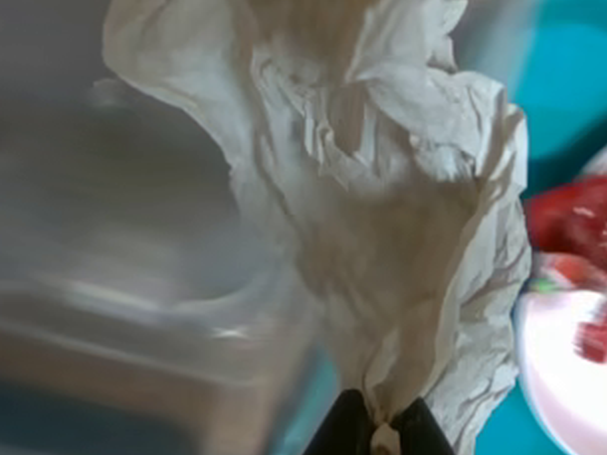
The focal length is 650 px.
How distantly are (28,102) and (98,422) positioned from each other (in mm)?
134

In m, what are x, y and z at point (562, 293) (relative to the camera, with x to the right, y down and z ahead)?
(0.104, 0.027, 0.252)

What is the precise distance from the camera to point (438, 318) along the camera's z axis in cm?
8.5

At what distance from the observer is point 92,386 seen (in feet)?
0.92

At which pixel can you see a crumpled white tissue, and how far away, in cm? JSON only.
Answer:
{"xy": [381, 191], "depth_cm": 9.0}

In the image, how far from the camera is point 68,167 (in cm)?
24.8

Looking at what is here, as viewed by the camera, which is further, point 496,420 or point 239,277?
point 496,420

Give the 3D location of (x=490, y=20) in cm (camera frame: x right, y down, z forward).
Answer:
(7.1, -7.9, 23.6)

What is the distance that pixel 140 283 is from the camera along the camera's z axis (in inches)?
10.40

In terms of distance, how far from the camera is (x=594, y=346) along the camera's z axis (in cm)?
24.8

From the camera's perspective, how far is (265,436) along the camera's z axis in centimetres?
29.4

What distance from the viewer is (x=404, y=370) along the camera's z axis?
8.4 cm

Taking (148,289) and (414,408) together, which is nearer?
(414,408)

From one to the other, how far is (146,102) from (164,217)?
1.74 inches

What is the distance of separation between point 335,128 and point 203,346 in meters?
0.20

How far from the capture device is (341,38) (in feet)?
0.30

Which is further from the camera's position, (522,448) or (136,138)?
(522,448)

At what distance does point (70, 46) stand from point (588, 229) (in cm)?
19.8
